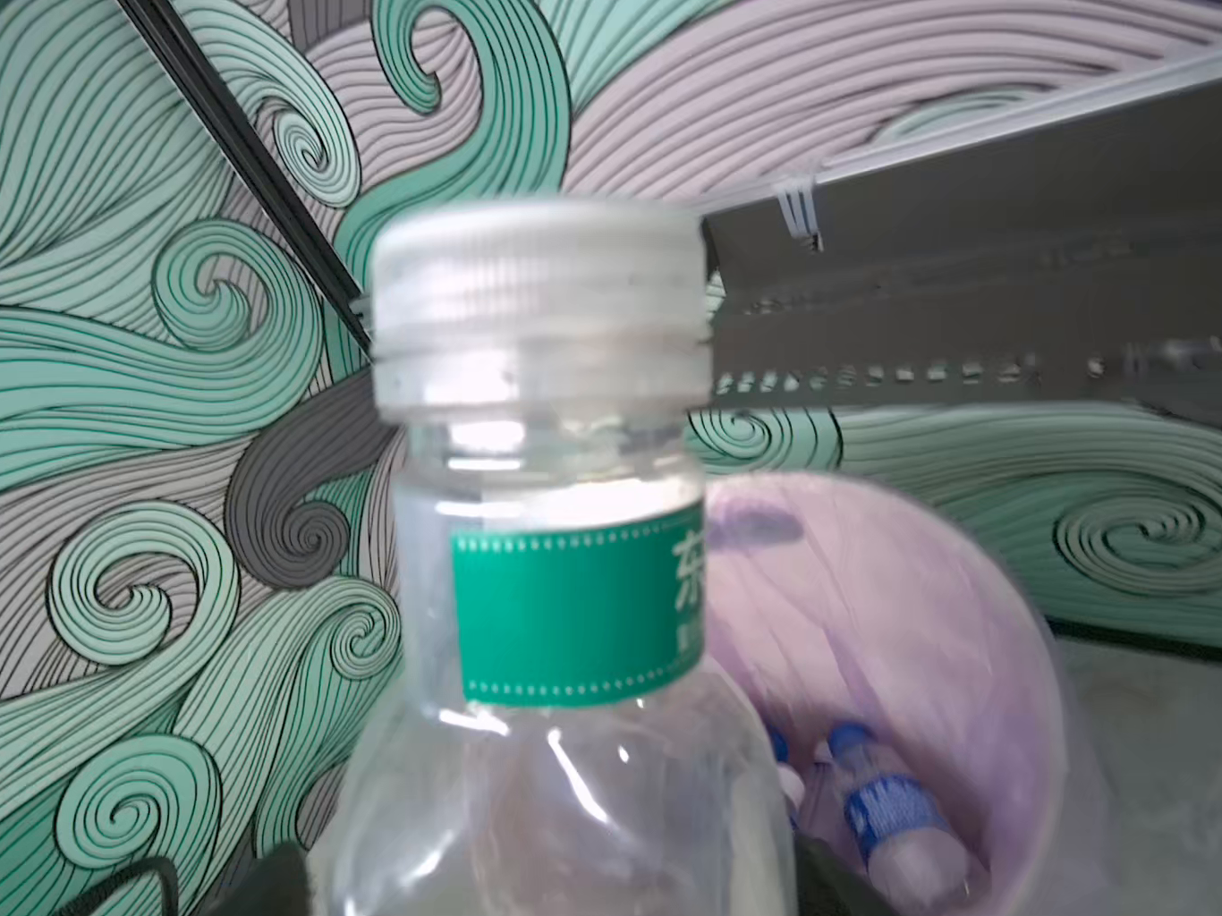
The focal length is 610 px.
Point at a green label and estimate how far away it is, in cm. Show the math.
Position in the image: (553, 602)
Endpoints: (457, 626), (703, 596)
Size in pixels = √((703 - 457)² + (626 - 596)²) = 248 px
Real size ≈ 3.2 cm
Distance from the camera = focal length × real size / size in pixels = 610 × 3.2 / 248 = 7.9 cm
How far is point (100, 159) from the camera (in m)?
0.56
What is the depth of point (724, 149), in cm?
41.0
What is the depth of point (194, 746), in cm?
67.4
